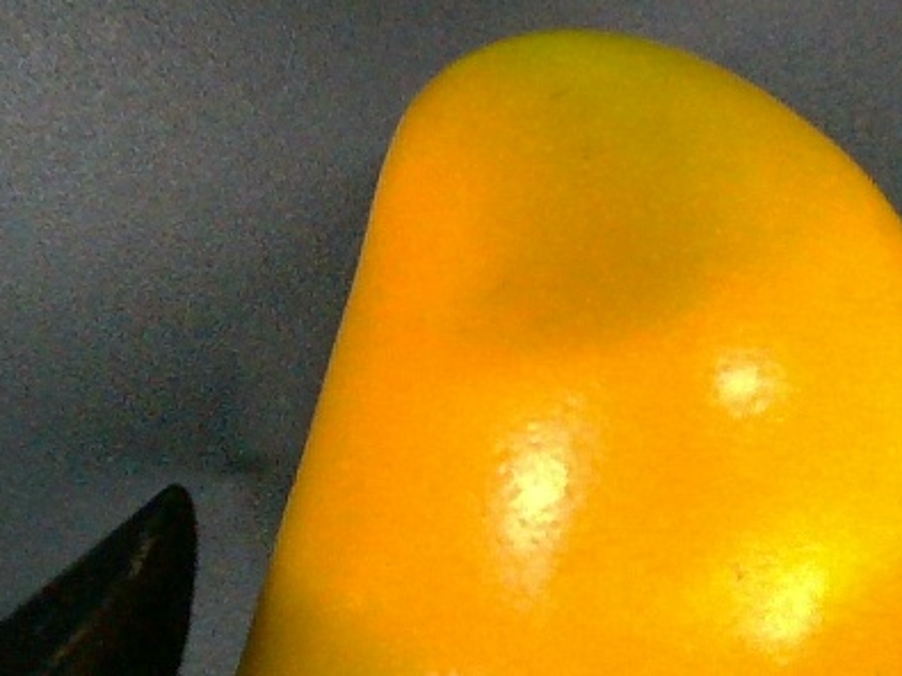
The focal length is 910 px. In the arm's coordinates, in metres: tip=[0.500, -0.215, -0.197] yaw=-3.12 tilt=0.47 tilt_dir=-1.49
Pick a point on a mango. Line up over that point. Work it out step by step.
Mango: pixel (642, 494)
Where the gripper would land: (530, 525)
Error right in the image ~ 0.005 m
Error up in the image ~ 0.012 m
Image right, in the arm's axes = (cos(yaw), sin(yaw)) = (cos(-3.12), sin(-3.12)) = (-1.000, -0.022)
Image up, in the arm's axes = (-sin(yaw), cos(yaw)) = (0.022, -1.000)
Move = error right * image right + error up * image up = 0.005 * (-1.000, -0.022) + 0.012 * (0.022, -1.000) = (-0.005, -0.012) m
Goal = tip + move = (0.500, -0.215) + (-0.005, -0.012) = (0.495, -0.227) m
Distance to move = sqrt((-0.005)**2 + (-0.012)**2) = 0.013 m
Lined up to begin with (within 0.02 m)? 0.013 < 0.02, so yes
